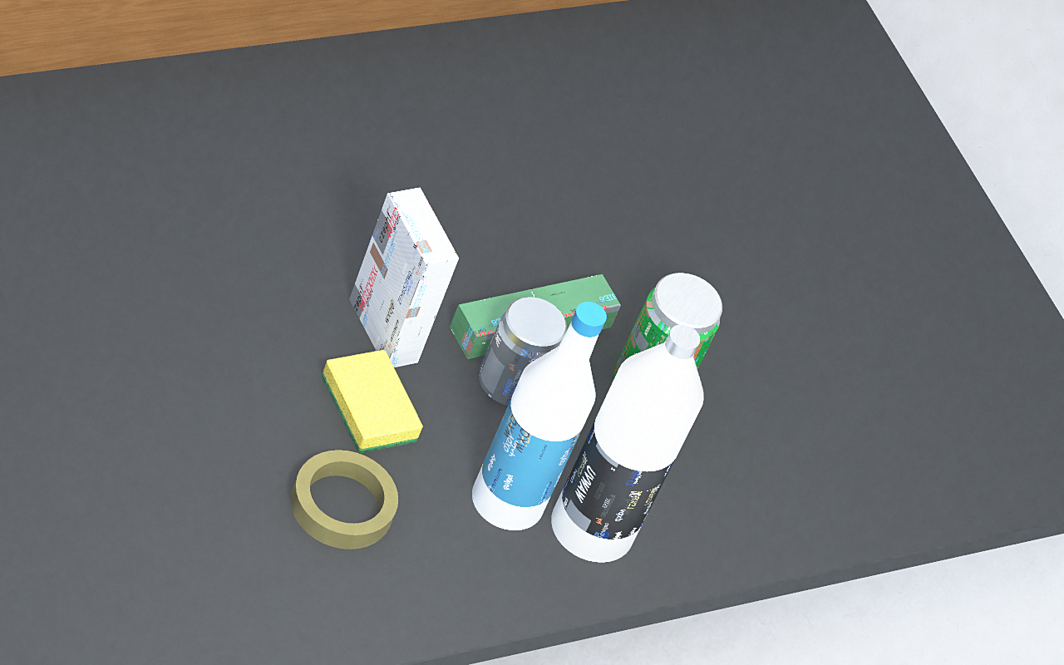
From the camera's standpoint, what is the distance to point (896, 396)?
3583 millimetres

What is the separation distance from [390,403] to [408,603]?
0.752 feet

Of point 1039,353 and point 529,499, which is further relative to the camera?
point 1039,353

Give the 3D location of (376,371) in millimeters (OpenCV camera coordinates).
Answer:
(-159, 40, 3369)

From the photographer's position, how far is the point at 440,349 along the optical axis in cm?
344.8

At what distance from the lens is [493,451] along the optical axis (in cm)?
327.2

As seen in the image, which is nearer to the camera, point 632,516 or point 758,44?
point 632,516

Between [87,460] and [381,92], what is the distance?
0.642m

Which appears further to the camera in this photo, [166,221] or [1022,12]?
[1022,12]

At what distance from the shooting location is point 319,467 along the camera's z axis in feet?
10.740

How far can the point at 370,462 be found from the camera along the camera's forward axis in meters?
3.295

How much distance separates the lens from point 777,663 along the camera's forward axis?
4.219 metres

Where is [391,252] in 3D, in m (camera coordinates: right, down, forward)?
(-0.143, -0.082, 3.348)

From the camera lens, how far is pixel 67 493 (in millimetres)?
3200

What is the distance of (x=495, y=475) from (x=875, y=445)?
1.568 ft

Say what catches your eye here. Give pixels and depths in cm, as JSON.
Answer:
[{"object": "jar", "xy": [519, 344], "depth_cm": 335.1}, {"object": "sponge", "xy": [371, 401], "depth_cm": 334.3}]

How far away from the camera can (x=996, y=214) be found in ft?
12.500

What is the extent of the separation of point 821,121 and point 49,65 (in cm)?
90.5
